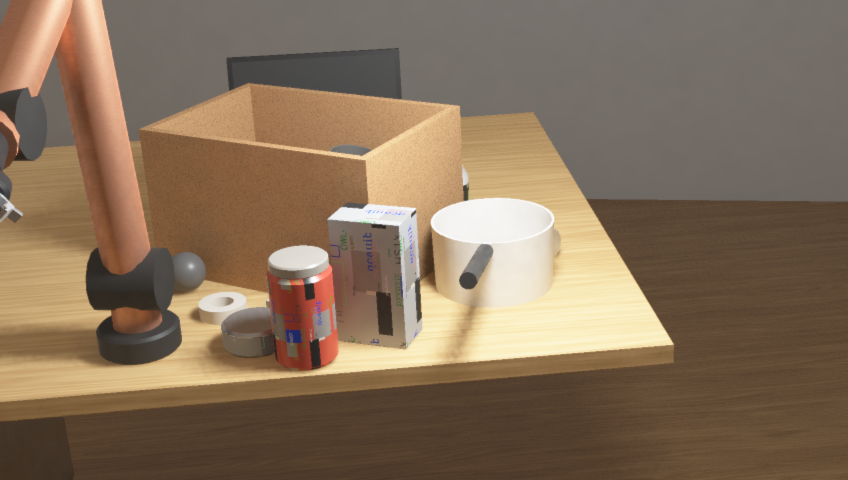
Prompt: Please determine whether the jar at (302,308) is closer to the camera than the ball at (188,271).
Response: Yes

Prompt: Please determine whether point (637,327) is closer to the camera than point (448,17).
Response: Yes

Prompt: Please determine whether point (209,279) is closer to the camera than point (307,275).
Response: No

